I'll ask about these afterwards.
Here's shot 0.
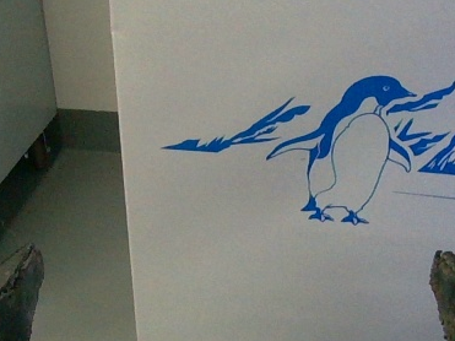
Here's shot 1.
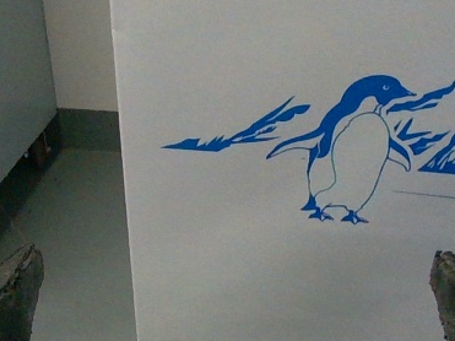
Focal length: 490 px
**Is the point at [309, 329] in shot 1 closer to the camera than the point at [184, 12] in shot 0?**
No

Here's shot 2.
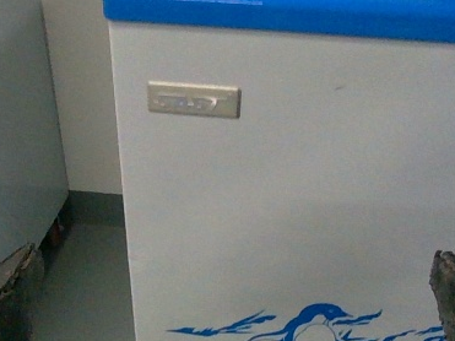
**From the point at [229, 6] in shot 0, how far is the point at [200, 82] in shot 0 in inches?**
2.4

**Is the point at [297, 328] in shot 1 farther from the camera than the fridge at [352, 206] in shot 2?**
Yes

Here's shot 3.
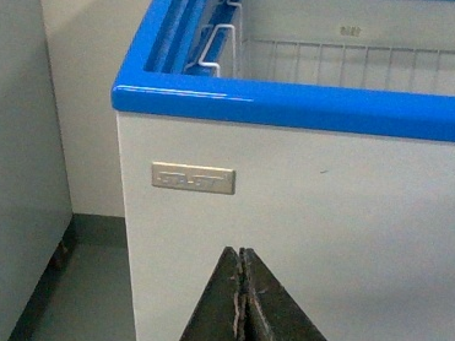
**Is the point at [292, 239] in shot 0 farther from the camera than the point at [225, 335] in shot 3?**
Yes

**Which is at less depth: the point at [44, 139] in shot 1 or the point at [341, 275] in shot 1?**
point at [341, 275] in shot 1

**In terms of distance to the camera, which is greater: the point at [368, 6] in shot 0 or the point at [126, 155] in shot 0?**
point at [126, 155] in shot 0

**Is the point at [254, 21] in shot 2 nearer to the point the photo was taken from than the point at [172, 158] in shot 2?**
Yes

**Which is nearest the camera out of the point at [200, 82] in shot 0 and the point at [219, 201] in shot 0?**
point at [200, 82] in shot 0

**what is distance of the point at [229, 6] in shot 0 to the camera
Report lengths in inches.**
12.9

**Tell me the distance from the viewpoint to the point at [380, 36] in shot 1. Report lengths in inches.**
13.0

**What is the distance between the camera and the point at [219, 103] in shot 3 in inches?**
14.6

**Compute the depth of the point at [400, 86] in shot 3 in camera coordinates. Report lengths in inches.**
35.5

